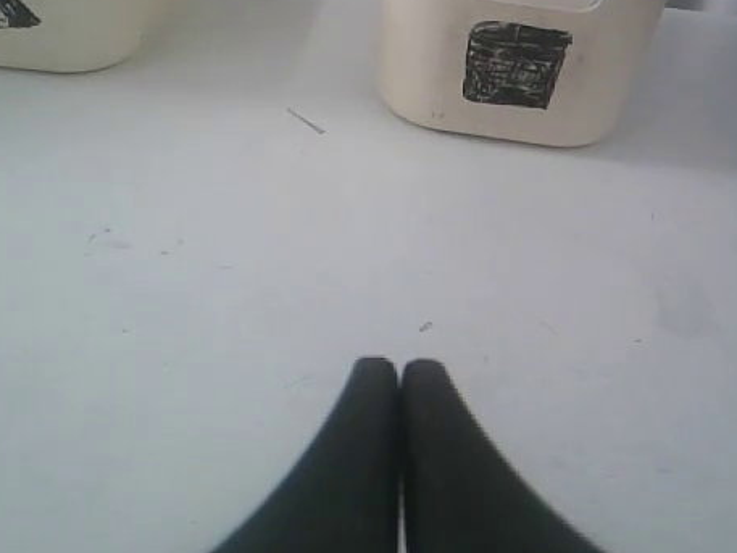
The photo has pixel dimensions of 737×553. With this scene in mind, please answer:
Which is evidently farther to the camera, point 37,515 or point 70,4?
point 70,4

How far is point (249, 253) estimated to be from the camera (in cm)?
40.2

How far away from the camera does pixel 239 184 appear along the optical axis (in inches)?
17.62

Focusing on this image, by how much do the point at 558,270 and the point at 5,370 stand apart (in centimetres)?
25.8

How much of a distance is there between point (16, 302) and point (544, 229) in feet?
0.861

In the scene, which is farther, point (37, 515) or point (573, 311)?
point (573, 311)

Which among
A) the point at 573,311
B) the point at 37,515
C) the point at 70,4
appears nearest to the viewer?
the point at 37,515

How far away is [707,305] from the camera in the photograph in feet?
1.283

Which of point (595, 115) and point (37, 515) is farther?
point (595, 115)

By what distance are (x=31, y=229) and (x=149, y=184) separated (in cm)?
6.6

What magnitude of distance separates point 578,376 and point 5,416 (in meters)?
0.235

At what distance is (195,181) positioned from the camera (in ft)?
1.465

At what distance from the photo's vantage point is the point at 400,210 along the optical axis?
1.436 feet

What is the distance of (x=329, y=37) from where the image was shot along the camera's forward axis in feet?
1.992

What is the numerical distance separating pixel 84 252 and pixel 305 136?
0.518 feet

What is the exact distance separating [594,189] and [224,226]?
21.9 cm

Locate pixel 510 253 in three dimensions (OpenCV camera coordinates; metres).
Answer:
(0.074, -0.012, 0.413)

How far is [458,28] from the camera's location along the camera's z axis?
437 millimetres

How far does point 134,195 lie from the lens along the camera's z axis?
0.433m

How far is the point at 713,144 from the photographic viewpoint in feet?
1.718

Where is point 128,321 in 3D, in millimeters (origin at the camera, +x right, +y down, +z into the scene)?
(-107, 20, 361)

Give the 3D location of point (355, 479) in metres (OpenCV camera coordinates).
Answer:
(-0.001, 0.021, 0.084)

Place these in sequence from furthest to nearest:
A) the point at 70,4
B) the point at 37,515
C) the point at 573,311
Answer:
1. the point at 70,4
2. the point at 573,311
3. the point at 37,515
